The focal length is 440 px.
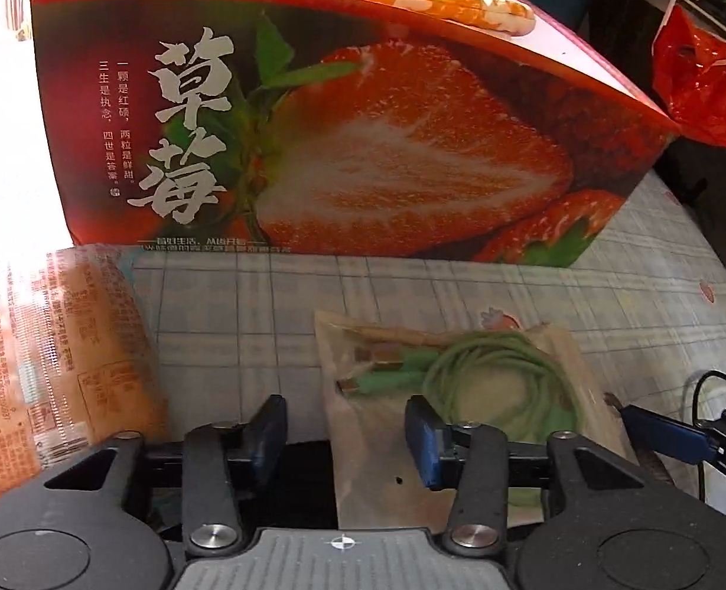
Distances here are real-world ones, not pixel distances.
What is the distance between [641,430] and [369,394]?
0.143m

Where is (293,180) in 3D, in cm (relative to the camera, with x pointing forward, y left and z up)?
(17.8, 2.9, 4.8)

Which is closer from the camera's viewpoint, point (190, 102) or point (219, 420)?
point (190, 102)

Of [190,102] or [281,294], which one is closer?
[190,102]

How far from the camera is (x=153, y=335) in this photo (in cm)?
17.2

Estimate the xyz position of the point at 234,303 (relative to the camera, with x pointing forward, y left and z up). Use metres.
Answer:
(0.193, 0.058, -0.004)

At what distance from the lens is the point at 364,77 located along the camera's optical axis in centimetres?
14.4

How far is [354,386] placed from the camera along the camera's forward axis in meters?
0.187

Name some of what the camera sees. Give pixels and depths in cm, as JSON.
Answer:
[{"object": "strawberry box", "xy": [352, 139], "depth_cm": 16.7}]

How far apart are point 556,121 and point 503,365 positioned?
11.8 centimetres

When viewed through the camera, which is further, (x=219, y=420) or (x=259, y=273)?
(x=259, y=273)

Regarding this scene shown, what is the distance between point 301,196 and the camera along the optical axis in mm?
187

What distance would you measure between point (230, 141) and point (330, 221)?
6.4 centimetres

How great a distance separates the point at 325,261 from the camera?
22.3 centimetres

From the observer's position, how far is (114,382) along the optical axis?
11.5 centimetres

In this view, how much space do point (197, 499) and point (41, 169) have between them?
24.0 cm

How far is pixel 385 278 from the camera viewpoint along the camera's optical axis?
228mm

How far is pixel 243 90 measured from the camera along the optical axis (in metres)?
0.138
